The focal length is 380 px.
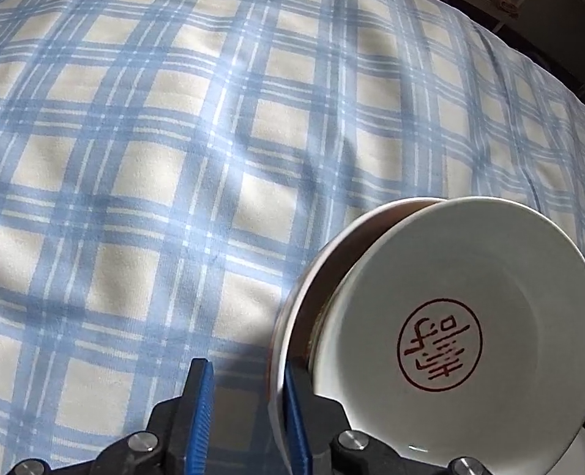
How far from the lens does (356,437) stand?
0.247ft

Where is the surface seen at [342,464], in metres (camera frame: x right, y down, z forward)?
(0.012, 0.048, 0.070)

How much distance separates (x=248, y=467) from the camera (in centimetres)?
14.2

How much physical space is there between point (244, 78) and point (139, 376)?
0.539 feet

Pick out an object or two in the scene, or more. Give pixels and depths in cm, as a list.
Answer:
- top bowl (450, 327): 13.7 cm

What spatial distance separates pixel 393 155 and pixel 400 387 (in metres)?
0.128

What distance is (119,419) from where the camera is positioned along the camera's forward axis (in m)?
0.129

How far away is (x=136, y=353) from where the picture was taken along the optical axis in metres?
0.140

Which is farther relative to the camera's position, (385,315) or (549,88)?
(549,88)

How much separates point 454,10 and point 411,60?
0.538ft

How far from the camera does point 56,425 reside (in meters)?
0.119

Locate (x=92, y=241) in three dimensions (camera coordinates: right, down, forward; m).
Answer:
(-0.086, 0.000, 0.147)

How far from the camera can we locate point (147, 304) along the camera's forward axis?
0.147m

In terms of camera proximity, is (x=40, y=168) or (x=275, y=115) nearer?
(x=40, y=168)

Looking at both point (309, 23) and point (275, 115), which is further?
point (309, 23)

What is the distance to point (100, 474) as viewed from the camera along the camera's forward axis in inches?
2.22

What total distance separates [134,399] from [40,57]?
202 millimetres

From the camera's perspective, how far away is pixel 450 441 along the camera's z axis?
0.430ft
